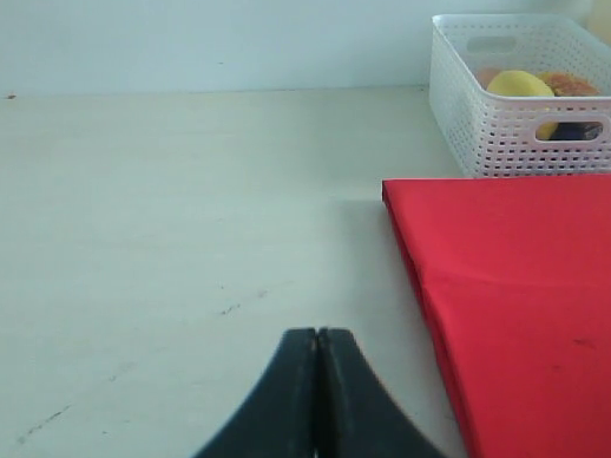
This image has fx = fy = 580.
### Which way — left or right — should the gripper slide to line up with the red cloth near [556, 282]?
Right

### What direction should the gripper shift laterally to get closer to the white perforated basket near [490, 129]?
Right

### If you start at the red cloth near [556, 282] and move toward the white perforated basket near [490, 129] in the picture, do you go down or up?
Up

